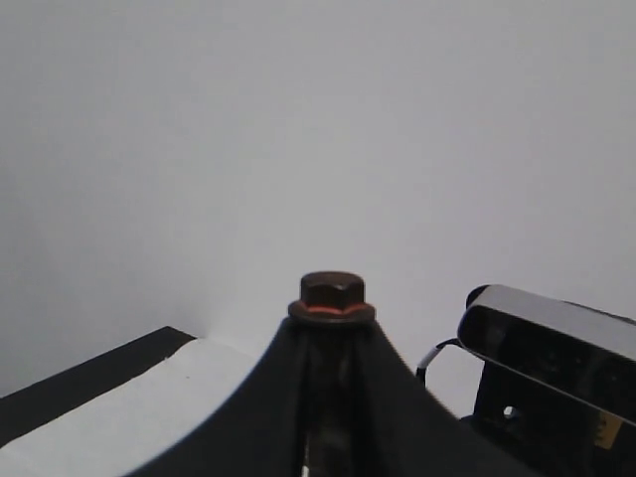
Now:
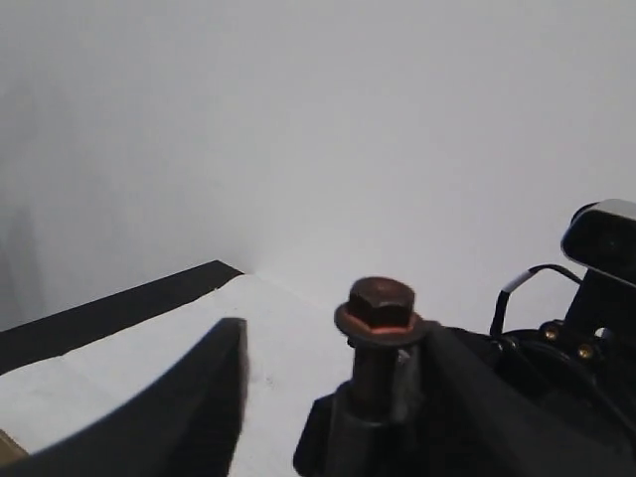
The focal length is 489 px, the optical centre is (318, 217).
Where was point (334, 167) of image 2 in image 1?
[280, 226]
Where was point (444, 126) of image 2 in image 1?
[380, 183]
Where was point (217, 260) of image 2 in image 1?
[167, 326]
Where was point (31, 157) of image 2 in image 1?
out of view
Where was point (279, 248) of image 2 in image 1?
[231, 310]
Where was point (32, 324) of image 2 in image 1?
out of view
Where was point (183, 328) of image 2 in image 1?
[133, 404]
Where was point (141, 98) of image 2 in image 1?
[83, 168]
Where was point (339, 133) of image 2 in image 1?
[283, 193]
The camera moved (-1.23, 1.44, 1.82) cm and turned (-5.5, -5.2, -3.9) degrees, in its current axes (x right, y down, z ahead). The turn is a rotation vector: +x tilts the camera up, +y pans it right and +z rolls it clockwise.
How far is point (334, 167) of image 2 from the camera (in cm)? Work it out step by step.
In image 1: (280, 226)
Lens distortion: small
Corrected for the turn = (280, 226) rotated by (5.5, 5.2, 3.9) degrees = (325, 178)
Shift in y = 178 − 167 = 11 px
Pixels from centre = 178 − 217 = -39 px
Depth = (focal length × move down − pixels from centre × move ahead) / shift = (489 × 1.44 − (-39) × 1.82) / 11 = (704.16 − (-70.98)) / 11 = 775.14 / 11 = 70.5 cm
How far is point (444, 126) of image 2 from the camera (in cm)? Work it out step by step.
In image 1: (380, 183)
Lens distortion: small
Corrected for the turn = (380, 183) rotated by (5.5, 5.2, 3.9) degrees = (431, 140)
Shift in y = 140 − 126 = 14 px
Pixels from centre = 140 − 217 = -77 px
Depth = (focal length × move down − pixels from centre × move ahead) / shift = (489 × 1.44 − (-77) × 1.82) / 14 = (704.16 − (-140.14)) / 14 = 844.3 / 14 = 60.3 cm
